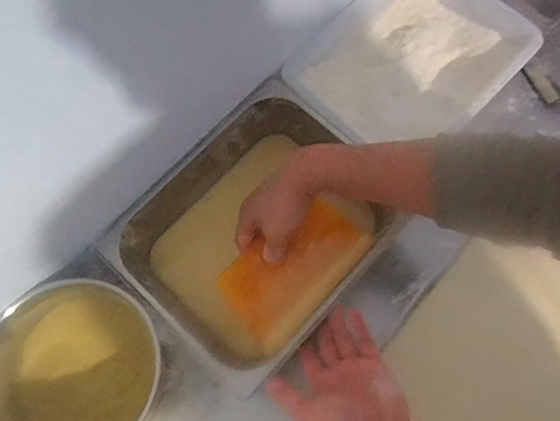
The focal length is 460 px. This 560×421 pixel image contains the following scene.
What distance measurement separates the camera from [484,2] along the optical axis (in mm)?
685

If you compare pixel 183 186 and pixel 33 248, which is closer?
pixel 33 248

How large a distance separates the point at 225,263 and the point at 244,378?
220 mm

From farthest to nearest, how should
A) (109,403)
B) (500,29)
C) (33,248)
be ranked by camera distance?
(500,29) > (109,403) > (33,248)

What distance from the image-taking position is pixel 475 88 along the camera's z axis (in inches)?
26.04

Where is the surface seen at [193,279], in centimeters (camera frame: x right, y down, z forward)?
(-12.8, 10.1, 68.6)

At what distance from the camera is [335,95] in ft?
2.174

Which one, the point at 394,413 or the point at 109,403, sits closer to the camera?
the point at 394,413

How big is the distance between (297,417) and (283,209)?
0.207 m

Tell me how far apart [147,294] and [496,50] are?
593mm

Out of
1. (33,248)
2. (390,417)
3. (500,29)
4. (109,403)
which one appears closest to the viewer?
(390,417)

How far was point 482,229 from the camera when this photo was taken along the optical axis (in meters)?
0.417

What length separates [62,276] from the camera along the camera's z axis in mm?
548

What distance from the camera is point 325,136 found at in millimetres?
646

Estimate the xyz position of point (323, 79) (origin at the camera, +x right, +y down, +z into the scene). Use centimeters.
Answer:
(6.3, -18.7, 66.4)

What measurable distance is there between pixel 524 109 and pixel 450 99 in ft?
0.442

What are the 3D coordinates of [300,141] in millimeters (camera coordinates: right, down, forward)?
(29, -99, 662)

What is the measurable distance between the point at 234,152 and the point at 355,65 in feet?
0.739

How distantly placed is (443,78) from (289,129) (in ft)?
0.820

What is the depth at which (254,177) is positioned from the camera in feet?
2.289

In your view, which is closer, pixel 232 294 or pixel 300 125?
pixel 232 294

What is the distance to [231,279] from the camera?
1.876 ft

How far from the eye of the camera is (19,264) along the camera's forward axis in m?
0.528
